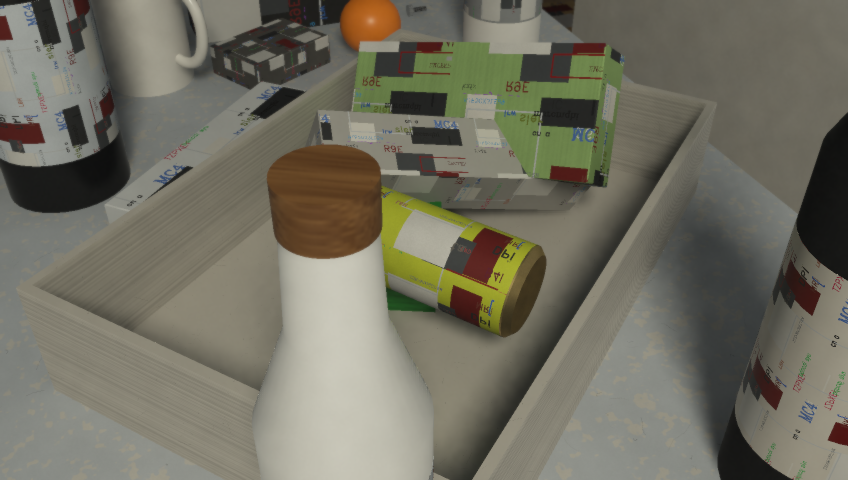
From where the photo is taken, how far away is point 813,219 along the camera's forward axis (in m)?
0.322

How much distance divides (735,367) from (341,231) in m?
0.345

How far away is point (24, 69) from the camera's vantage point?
21.20 inches

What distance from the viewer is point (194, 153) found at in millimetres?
599

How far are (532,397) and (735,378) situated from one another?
17.2 cm

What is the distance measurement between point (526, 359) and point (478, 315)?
0.214 feet

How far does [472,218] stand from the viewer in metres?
0.596

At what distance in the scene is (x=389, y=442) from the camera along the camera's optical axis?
0.253m

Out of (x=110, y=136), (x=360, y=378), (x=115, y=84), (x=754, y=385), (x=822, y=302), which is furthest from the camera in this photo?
(x=115, y=84)

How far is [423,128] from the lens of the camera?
536 mm

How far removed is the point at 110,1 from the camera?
0.697 meters

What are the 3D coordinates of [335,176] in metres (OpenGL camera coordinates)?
(-0.023, 0.017, -0.219)

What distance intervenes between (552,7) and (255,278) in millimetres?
2991

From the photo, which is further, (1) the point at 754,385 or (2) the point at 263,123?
(2) the point at 263,123

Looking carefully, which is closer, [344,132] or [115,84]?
[344,132]

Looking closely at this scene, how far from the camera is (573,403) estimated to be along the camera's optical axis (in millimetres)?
445

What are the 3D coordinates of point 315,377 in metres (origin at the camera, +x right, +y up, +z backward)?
(-0.032, -0.040, -0.242)
